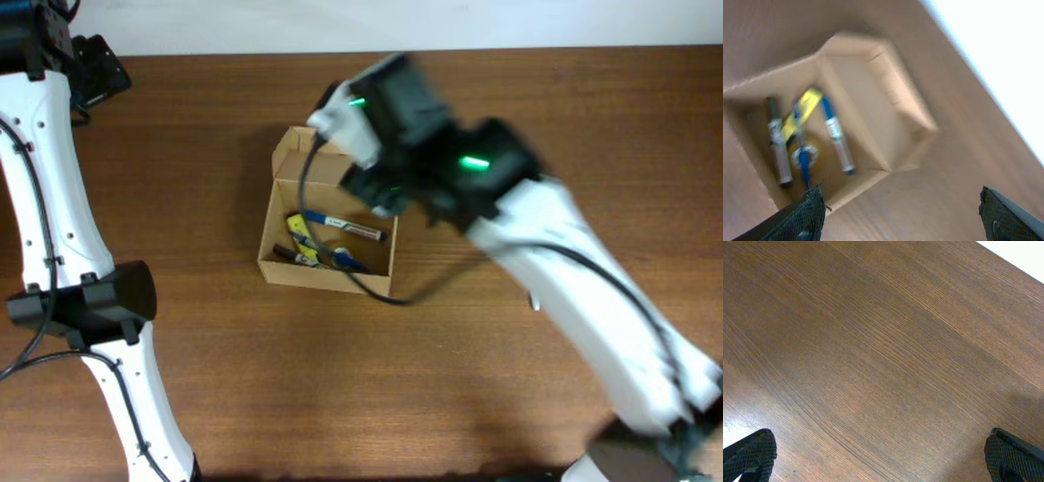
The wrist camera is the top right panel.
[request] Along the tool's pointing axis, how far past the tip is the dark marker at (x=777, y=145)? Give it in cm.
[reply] Approx. 21.0 cm
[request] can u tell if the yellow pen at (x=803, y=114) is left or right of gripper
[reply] Left
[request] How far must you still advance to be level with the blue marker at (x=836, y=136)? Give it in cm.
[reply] Approx. 25.9 cm
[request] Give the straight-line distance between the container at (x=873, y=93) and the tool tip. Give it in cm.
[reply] Approx. 29.9 cm
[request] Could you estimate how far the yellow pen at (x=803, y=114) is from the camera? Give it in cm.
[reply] Approx. 36.2 cm
